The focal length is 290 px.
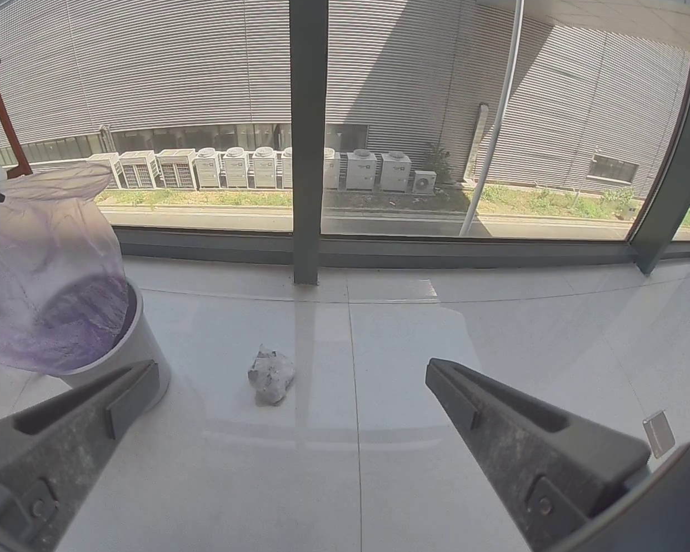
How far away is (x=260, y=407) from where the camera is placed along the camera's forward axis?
558 mm

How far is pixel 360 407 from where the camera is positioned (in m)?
0.586

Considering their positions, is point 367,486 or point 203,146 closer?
point 367,486

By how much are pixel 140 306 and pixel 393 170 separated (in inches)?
27.62

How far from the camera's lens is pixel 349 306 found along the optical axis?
2.529ft

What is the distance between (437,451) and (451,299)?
1.366ft

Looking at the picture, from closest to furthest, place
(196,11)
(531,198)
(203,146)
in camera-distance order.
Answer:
(196,11) → (203,146) → (531,198)

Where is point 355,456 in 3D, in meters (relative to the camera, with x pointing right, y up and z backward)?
(0.030, -0.341, -0.518)

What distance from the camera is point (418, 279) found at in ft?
2.852

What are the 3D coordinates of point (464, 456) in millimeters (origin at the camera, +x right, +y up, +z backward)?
(244, -360, -529)

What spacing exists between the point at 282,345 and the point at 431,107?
700 mm

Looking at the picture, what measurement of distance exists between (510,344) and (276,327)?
0.604 meters

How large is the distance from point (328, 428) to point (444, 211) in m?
0.685

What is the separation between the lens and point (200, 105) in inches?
23.12

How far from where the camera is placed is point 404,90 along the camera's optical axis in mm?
625

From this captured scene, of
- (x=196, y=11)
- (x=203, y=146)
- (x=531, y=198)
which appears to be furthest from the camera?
(x=531, y=198)

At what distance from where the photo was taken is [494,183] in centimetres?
82.5

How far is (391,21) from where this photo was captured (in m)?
0.506

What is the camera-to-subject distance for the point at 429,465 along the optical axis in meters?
0.514

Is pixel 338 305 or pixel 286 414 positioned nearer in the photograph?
pixel 286 414

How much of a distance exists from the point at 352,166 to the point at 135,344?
666mm

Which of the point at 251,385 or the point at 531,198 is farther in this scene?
the point at 531,198

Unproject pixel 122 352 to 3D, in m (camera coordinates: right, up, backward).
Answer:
(-0.337, -0.135, -0.368)
